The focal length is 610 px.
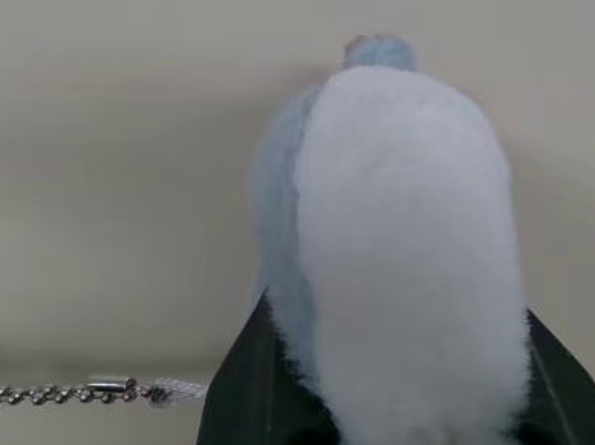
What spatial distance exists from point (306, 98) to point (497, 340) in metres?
0.036

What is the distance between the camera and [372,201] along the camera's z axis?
2.47 inches

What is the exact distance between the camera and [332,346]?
63mm

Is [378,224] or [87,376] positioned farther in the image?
[87,376]

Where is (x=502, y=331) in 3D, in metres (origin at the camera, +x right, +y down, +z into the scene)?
(0.021, 0.011, 0.062)

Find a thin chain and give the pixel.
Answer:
[34,396]

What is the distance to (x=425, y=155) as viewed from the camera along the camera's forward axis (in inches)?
2.51

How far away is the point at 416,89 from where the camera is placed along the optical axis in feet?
0.228

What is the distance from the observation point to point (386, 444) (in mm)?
61

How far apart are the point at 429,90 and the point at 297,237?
0.024 metres

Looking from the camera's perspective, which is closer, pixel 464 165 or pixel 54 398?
pixel 464 165

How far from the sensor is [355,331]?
0.204 feet

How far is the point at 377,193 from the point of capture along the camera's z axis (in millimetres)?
63

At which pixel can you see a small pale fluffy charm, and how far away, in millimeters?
(395, 269), 61 millimeters

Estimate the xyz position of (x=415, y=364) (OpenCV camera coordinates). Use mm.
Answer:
(12, 14, 61)

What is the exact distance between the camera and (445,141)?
0.215 ft

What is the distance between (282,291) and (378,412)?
0.017 m

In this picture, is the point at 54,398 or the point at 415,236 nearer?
the point at 415,236
